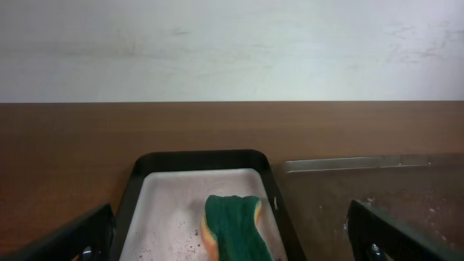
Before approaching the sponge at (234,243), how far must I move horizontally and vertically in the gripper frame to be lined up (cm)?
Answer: It's 0.2 cm right and 12.9 cm down in the gripper's frame.
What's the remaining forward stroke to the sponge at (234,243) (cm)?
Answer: That'd be 8.8 cm.
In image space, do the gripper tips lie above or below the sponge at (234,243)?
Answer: The gripper tips appear above the sponge at (234,243) in the picture.
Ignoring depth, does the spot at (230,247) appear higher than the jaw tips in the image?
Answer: No.
